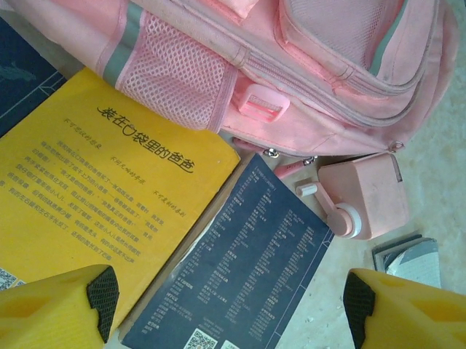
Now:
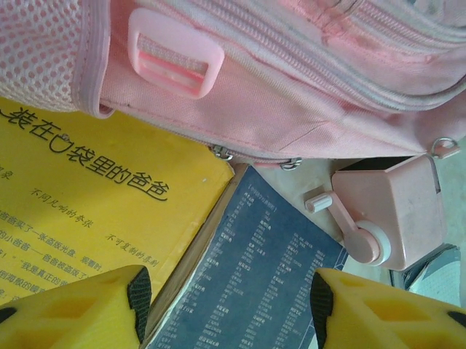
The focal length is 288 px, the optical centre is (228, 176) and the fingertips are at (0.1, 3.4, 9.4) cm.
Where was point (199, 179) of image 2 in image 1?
[215, 160]
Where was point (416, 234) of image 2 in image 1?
[380, 211]
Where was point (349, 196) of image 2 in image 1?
[329, 184]
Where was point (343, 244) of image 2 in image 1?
[328, 224]
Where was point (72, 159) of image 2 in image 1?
[135, 140]
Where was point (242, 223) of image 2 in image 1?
[250, 194]
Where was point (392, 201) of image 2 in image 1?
[358, 183]
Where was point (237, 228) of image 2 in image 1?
[246, 196]
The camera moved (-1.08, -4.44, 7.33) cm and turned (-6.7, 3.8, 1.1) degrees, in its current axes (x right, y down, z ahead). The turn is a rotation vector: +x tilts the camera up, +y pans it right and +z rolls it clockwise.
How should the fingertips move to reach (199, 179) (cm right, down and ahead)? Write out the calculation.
Same point in image 1: (215, 160)
Lens distortion: small
Without the rotation = (215, 160) rotated by (6.7, -3.8, -1.1) degrees = (195, 126)
Parallax in y = 126 - 179 = -53 px
Pixels from centre = 126 - 176 = -50 px
Depth = (focal length · move down - pixels from centre · move ahead) / parallax = (288 · (-4.44) - (-50) · 7.33) / (-53) = (-1278.72 - (-366.5)) / (-53) = -912.22 / (-53) = 17.2 cm
Right of the camera = (x - centre x) · depth / focal length = (199 - 228) · 17.2 / 288 = -1.7 cm
Down from the camera = (y - centre y) · depth / focal length = (179 - 176) · 17.2 / 288 = 0.2 cm
From the fingertips = (right, down, depth) - fingertips = (-1.7, 0.2, 17.2) - (0.1, 3.4, 9.4) = (-1.8, -3.2, 7.8) cm
Is that point where the fingertips would close? no
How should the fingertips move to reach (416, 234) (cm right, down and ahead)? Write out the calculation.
Same point in image 1: (380, 211)
Lens distortion: small
Without the rotation = (380, 211) rotated by (6.7, -3.8, -1.1) degrees = (356, 174)
Parallax in x = 356 - 416 = -60 px
Pixels from centre = 356 - 228 = 128 px
Depth = (focal length · move right - pixels from centre · move ahead) / parallax = (288 · (-1.08) - 128 · 7.33) / (-60) = (-311.04 - 938.24) / (-60) = -1249.28 / (-60) = 20.8 cm
Right of the camera ≈ 13.8 cm
Down from the camera ≈ 4.2 cm
From the fingertips = (right, down, depth) - fingertips = (13.8, 4.2, 20.8) - (0.1, 3.4, 9.4) = (13.7, 0.8, 11.4) cm
Is that point where the fingertips would close? no
